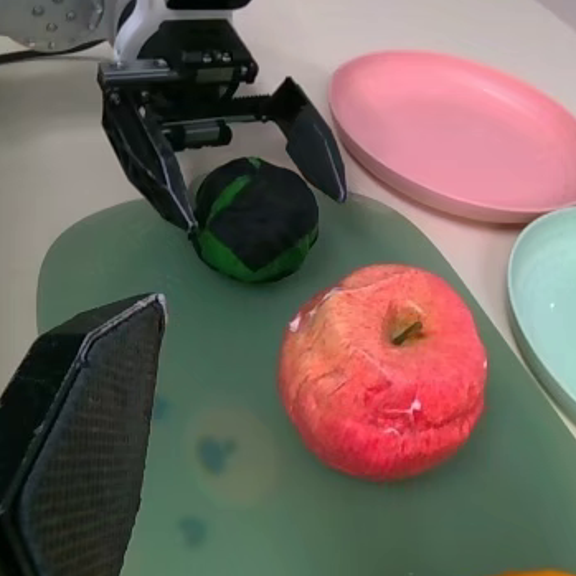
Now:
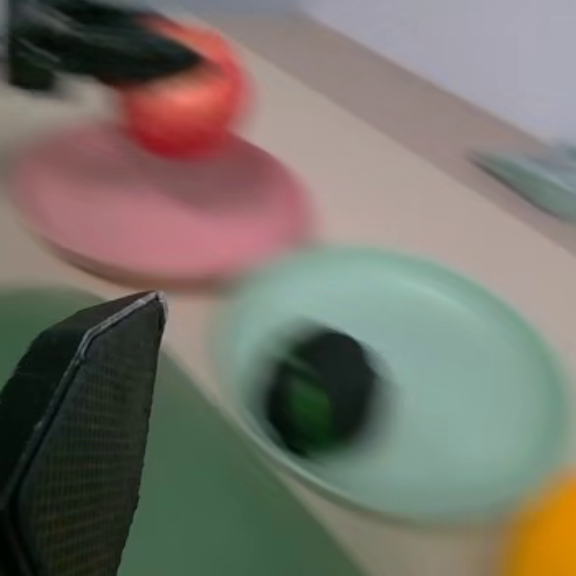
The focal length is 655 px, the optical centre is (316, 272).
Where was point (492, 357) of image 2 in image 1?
out of view
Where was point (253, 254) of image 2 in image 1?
[540, 203]
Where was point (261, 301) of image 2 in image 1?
[548, 248]
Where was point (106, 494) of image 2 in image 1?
on the gripper
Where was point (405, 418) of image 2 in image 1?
out of view
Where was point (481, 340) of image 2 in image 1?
out of view
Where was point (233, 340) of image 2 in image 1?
[521, 278]
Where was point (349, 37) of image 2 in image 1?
out of view
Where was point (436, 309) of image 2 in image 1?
out of view
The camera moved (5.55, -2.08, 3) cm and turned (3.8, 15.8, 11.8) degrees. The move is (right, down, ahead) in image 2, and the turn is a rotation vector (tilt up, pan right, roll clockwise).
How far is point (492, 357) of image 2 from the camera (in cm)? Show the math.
Same point in image 1: out of view, so can't triangulate
Depth ≈ 38.0 cm
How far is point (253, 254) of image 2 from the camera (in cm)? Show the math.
Same point in image 1: (540, 203)
Lens distortion: small
Corrected for the turn = (540, 203) rotated by (-3.8, -15.8, -11.8) degrees = (338, 225)
Parallax in x = 338 - 253 = 85 px
Pixels from centre = 338 - 316 = 22 px
Depth = (focal length × move right - pixels from centre × move ahead) / parallax = (655 × 5.55 - 22 × 3) / 85 = (3635.25 - 66) / 85 = 3569.25 / 85 = 42.0 cm
